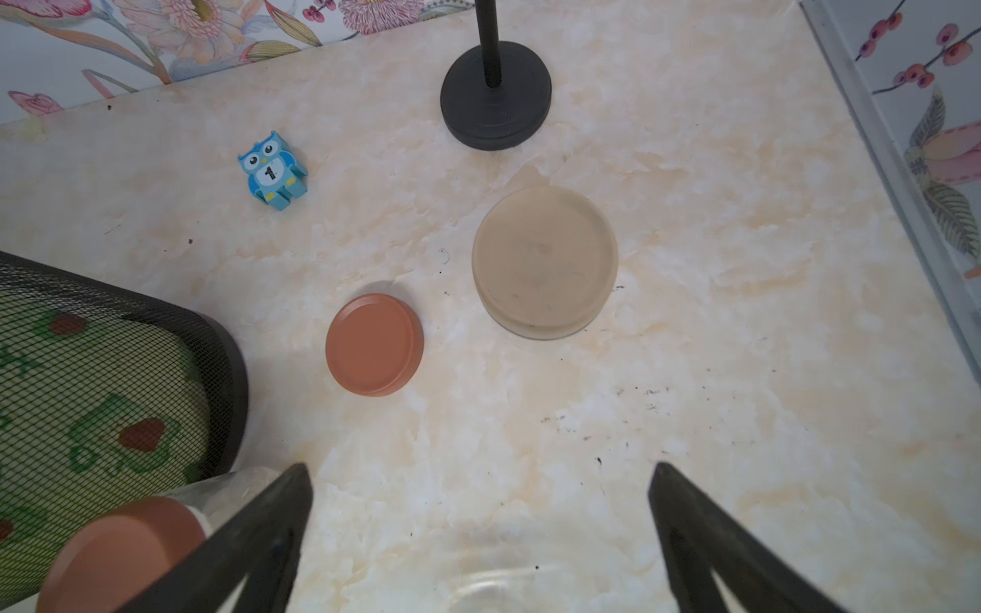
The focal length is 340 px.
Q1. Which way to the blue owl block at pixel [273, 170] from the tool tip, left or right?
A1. Hmm, left.

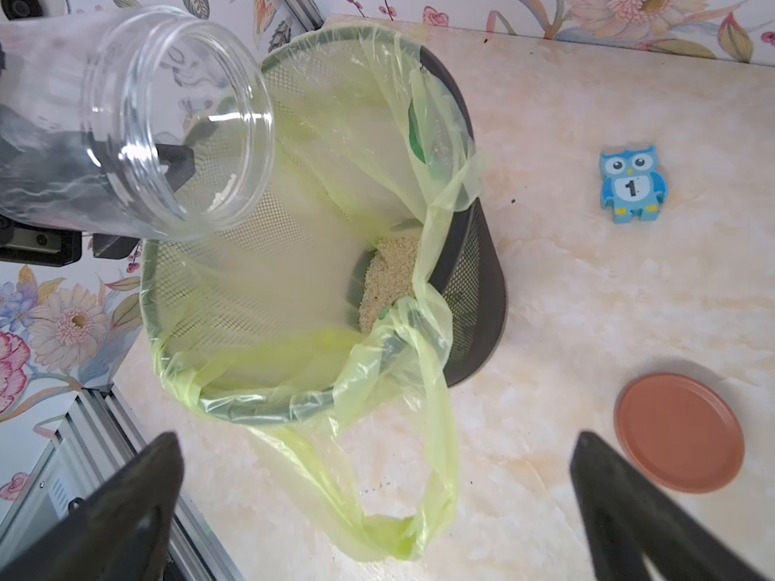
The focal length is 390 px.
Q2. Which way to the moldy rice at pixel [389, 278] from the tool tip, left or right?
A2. Hmm, right.

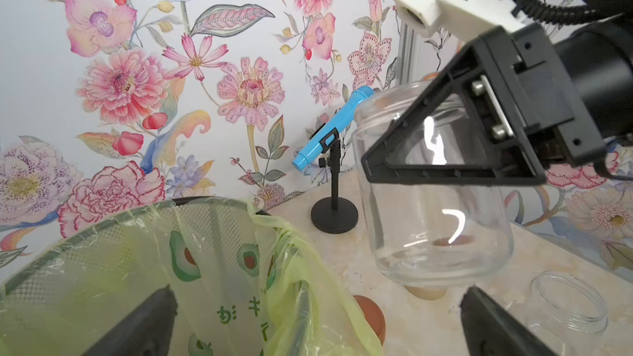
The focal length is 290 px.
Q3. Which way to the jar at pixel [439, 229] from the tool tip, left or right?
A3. Hmm, right.

